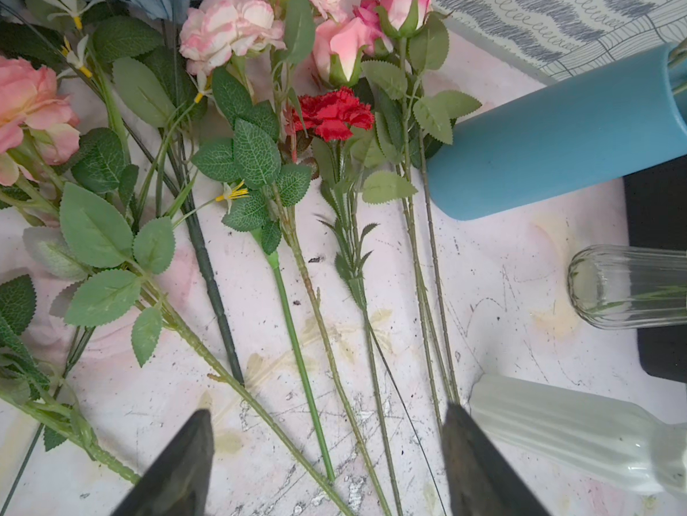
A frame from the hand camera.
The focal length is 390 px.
To bring the red carnation at (334, 110) into the middle of the view after focusing on the matte blue cylindrical vase at (603, 125), should I tell the operator to pan left or right?
Answer:
left
If the picture were mirrored horizontally, on which side of the matte blue cylindrical vase at (603, 125) would the red carnation at (334, 110) show up, left or right?
Answer:
right
Turn the image a quarter turn counterclockwise. Which of the matte blue cylindrical vase at (603, 125) or the small white ribbed vase at (595, 432) would then be further right?
Answer:
the small white ribbed vase
